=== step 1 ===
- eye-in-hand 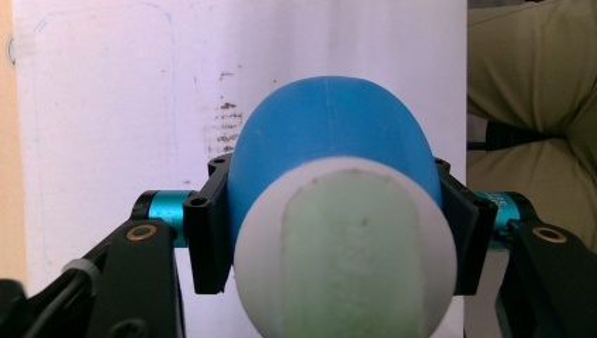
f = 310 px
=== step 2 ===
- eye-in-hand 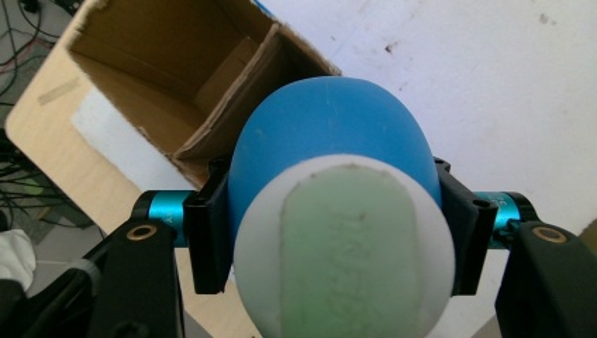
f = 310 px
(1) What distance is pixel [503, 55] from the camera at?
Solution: approx. 29.8 cm
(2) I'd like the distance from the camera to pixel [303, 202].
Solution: approx. 6.0 cm
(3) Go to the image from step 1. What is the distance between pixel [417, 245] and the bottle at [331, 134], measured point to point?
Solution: approx. 3.3 cm
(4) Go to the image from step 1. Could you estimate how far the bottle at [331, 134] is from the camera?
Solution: approx. 7.8 cm
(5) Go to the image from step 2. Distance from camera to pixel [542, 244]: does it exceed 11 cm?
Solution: no
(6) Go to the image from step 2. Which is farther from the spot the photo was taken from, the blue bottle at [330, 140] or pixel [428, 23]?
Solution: pixel [428, 23]
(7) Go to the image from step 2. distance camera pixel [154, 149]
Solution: approx. 35.2 cm
